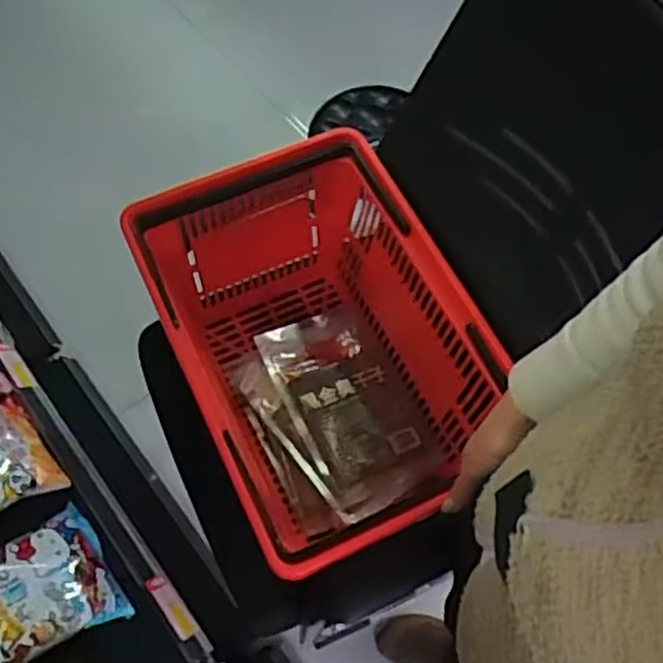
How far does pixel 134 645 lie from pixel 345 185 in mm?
660

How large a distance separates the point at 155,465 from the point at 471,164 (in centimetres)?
83.0

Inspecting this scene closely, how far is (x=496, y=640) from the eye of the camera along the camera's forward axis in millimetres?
440

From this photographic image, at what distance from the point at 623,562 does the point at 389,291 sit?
0.668 metres

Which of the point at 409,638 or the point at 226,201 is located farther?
the point at 409,638

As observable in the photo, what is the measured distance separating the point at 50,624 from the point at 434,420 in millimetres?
537

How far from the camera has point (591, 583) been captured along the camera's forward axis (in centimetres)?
32.1

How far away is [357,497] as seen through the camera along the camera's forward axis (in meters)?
0.925

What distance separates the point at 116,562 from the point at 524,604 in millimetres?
734

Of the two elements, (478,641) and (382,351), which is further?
(382,351)

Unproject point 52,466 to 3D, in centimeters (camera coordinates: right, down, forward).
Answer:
(-37.8, 18.3, 98.8)

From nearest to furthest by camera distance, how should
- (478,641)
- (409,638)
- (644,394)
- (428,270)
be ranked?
(644,394) < (478,641) < (428,270) < (409,638)

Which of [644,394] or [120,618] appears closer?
[644,394]

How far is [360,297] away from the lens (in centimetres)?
104.2

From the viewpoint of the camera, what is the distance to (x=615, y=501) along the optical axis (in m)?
0.330

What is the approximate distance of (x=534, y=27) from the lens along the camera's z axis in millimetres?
868

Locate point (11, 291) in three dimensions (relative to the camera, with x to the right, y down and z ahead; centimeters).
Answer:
(-63.8, -8.0, 145.4)

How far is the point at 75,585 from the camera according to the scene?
2.984 feet

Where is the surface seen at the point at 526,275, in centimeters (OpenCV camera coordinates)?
(23.7, -6.9, 90.7)

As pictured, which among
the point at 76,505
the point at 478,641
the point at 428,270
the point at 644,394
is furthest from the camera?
the point at 76,505

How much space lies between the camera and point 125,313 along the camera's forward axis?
1338 millimetres

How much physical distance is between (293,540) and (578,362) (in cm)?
50.2

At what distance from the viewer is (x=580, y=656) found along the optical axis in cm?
31.1
